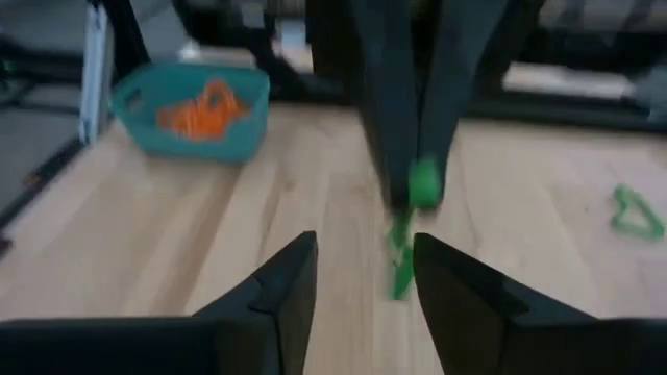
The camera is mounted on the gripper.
How far away does the spot at pixel (503, 54) sit from the point where this was shot?
Options: 7.4 inches | 12.4 inches | 4.4 inches
4.4 inches

What depth would a depth sensor at the camera report for the spot at pixel (317, 225)?
Options: 12.5 inches | 6.6 inches
12.5 inches

What distance is there between the spot at pixel (503, 54) and the spot at pixel (306, 202)?
Options: 9.7 inches | 17.3 inches
9.7 inches

